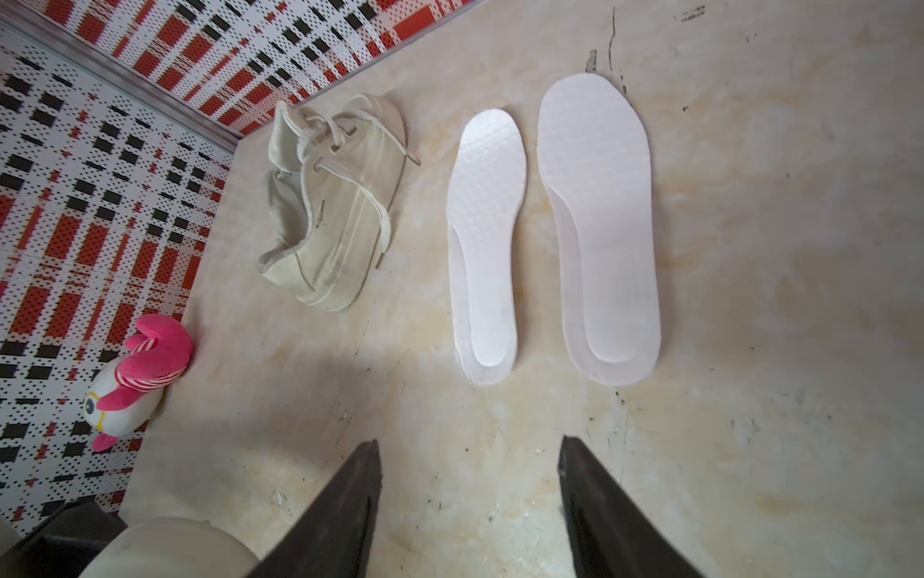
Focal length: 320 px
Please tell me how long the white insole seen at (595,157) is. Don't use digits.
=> Twenty-four centimetres
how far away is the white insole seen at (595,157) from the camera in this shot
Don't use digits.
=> Twenty-six centimetres
